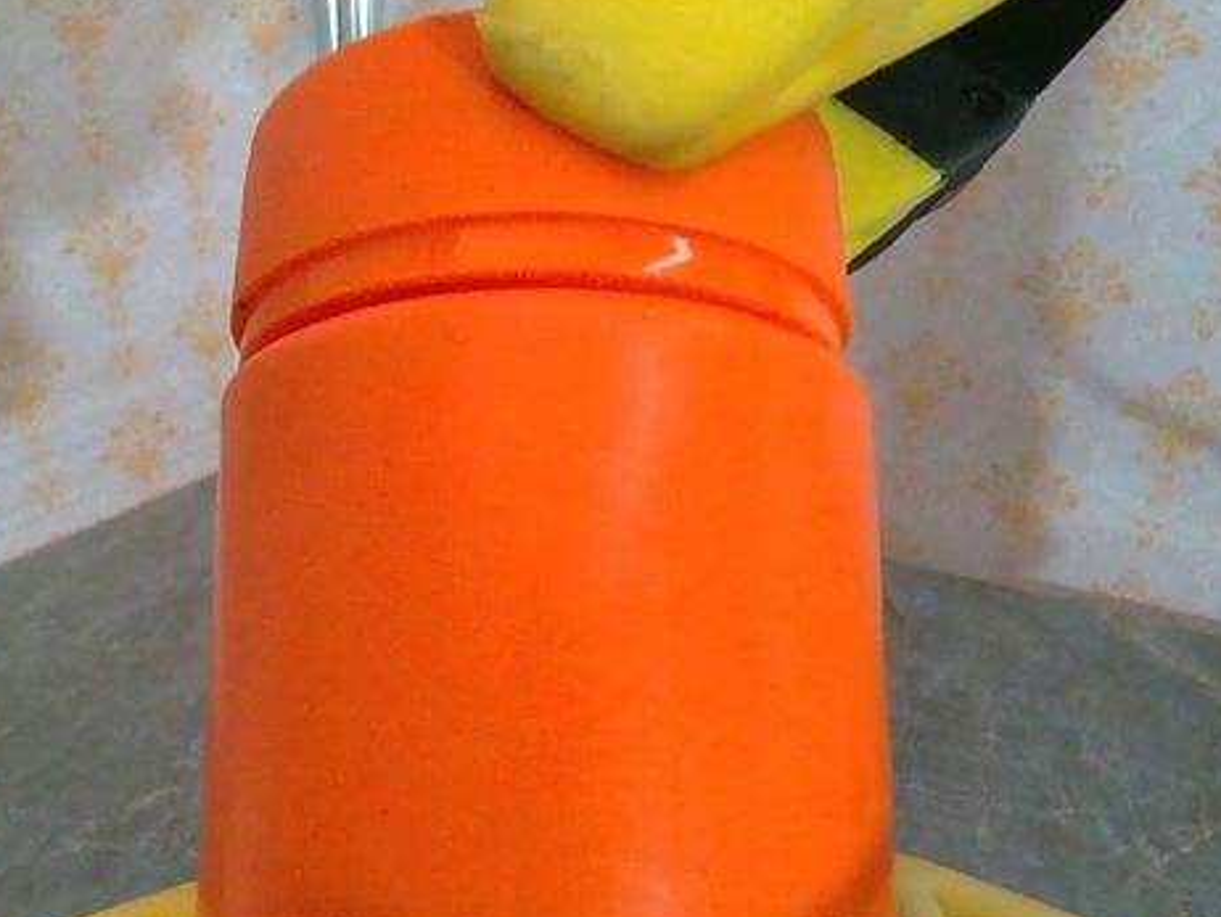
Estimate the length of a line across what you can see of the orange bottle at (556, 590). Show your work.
Physical size ≈ 4.6 cm
Endpoints: (218, 590), (878, 590)
Apparent size = 878 - 218 = 660 px
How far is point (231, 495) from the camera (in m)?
0.072
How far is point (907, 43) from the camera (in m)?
0.073
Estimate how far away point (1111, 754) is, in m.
0.448
